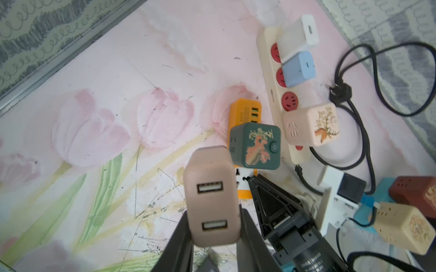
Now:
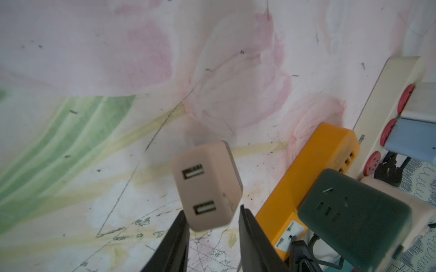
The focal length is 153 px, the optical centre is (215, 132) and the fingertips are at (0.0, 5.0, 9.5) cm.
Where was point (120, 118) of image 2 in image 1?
[120, 163]
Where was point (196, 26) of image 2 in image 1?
[130, 115]
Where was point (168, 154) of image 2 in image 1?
[146, 168]
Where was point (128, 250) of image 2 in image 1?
[152, 222]
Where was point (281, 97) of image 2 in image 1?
[189, 111]
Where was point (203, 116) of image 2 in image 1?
[153, 144]
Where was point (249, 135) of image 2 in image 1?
[183, 138]
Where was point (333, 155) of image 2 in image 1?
[235, 118]
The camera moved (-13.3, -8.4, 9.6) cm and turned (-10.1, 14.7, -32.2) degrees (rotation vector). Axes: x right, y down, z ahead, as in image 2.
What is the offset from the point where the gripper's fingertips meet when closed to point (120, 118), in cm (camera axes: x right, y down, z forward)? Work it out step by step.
In image 1: (120, 163)
Lens distortion: small, but non-square pixels can throw off triangulation
Estimated depth ≈ 9.5 cm
Right of the camera = (x - centre x) × depth / focal length = (120 - 215) × 9.5 / 153 = -5.9 cm
Down from the camera = (y - centre y) × depth / focal length = (118 - 132) × 9.5 / 153 = -0.9 cm
Offset = (right, down, depth) - fingertips = (-5.9, -0.9, 9.5) - (0.0, 5.0, 9.5) = (-5.9, -5.9, 0.0) cm
Between the fingers? no
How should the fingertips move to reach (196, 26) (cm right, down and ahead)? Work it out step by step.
In image 1: (130, 115)
Lens distortion: small
Corrected for the turn = (130, 115) rotated by (10.1, -14.7, 32.2) degrees = (101, 14)
Disparity in x = 101 - 196 = -95 px
Pixels from centre = 101 - 215 = -114 px
Depth = (focal length × move right - pixels from centre × move ahead) / disparity = (153 × (-13.3) - (-114) × 9.6) / (-95) = (-2034.9 - (-1094.4)) / (-95) = -940.5 / (-95) = 9.9 cm
Right of the camera ≈ -1.2 cm
Down from the camera ≈ -6.4 cm
Offset = (right, down, depth) - fingertips = (-1.2, -6.4, 9.9) - (0.0, 5.0, 9.5) = (-1.2, -11.4, 0.4) cm
Between the fingers? no
